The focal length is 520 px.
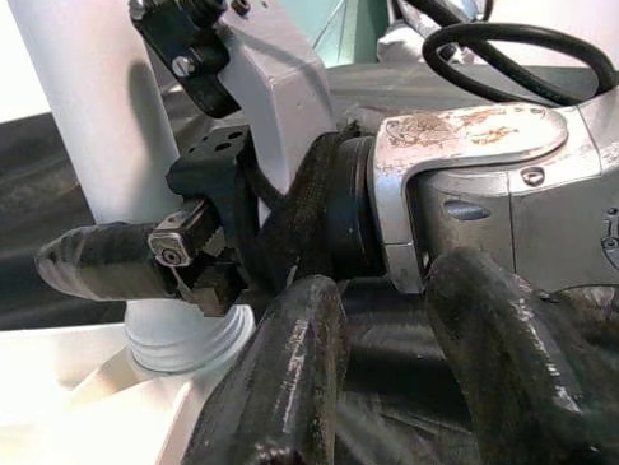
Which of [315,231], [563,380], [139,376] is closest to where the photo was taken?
[563,380]

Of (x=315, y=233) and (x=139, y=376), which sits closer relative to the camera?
(x=315, y=233)

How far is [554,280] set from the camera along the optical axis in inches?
5.81

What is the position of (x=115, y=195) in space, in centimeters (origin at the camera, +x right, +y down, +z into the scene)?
(-6.6, -1.3, 18.0)

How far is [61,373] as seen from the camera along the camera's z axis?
24.0cm

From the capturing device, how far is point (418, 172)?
0.148m

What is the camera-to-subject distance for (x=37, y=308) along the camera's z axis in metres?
0.313

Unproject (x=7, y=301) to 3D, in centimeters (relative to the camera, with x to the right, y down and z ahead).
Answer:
(-18.2, 4.1, 32.4)

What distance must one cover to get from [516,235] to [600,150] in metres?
0.031

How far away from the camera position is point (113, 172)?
177 mm

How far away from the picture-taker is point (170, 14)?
0.144 meters

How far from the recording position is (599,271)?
14.3 centimetres

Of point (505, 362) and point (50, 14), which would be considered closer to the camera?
point (505, 362)

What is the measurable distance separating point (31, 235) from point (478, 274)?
0.383 m

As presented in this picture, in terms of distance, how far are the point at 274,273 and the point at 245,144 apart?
0.042m

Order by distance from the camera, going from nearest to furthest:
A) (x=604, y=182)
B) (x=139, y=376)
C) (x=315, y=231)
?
(x=604, y=182) → (x=315, y=231) → (x=139, y=376)

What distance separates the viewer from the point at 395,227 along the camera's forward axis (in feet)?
0.497

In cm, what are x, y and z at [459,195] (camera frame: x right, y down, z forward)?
(4.2, -1.0, 14.4)

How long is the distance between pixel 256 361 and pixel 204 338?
0.144 metres

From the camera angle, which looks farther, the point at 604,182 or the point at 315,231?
the point at 315,231

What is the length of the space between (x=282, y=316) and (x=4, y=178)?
0.480 m

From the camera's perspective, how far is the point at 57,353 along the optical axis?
0.778 feet

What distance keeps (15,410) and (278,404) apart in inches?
8.36
